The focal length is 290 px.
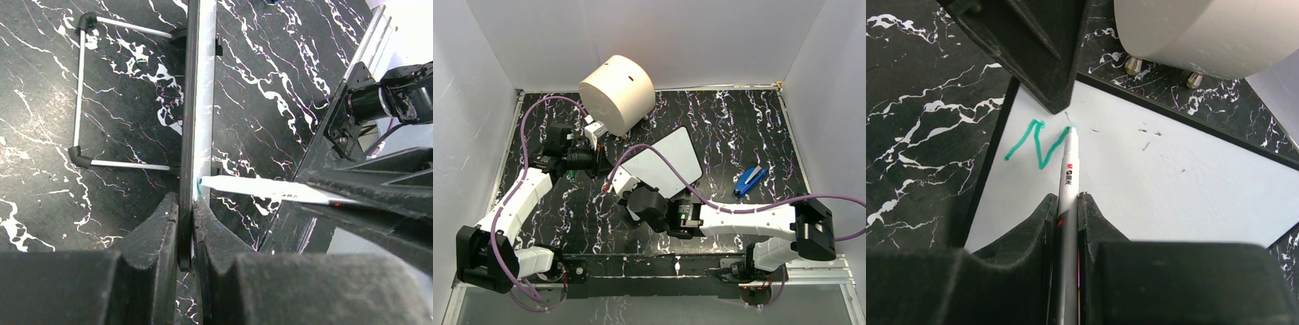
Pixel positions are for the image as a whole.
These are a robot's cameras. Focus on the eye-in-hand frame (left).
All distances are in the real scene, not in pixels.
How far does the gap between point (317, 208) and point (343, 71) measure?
1.557 ft

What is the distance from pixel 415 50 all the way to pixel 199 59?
78.4cm

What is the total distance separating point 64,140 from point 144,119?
0.09 metres

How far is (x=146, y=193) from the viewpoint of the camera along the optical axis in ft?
1.02

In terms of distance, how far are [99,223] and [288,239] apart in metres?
0.27

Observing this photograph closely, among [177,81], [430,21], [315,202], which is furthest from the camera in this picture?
[430,21]

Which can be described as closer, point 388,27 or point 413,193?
point 413,193

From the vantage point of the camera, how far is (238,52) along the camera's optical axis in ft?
1.35

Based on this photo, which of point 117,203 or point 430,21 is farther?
point 430,21

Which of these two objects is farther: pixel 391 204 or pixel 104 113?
pixel 104 113

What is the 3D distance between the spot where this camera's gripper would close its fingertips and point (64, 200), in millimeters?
171

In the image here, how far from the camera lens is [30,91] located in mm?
255

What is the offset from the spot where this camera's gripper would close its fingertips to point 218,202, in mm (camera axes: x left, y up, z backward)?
(-18, -30, -215)

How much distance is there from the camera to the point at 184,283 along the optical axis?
12.76 inches

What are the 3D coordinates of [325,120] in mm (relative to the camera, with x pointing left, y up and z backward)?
(-182, 71, -509)

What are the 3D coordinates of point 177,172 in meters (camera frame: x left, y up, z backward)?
(0.045, -0.011, -0.334)

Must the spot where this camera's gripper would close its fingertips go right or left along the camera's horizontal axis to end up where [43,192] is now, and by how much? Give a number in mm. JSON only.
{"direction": "left", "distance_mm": 141}

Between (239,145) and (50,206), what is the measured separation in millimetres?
237

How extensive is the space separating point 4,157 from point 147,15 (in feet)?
0.73

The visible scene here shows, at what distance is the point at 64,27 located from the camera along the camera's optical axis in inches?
11.01

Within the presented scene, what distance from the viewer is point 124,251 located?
0.07 m

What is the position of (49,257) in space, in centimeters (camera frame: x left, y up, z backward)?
(1.9, -1.1, -3.2)

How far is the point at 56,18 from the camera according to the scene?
0.905 feet

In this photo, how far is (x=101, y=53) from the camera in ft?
0.98

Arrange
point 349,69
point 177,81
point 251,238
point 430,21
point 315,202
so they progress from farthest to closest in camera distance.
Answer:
point 430,21, point 349,69, point 251,238, point 177,81, point 315,202

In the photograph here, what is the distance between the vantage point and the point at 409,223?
157 mm

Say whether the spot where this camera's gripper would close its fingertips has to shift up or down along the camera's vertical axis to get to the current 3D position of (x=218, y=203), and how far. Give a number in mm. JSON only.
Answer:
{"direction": "down", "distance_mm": 31}
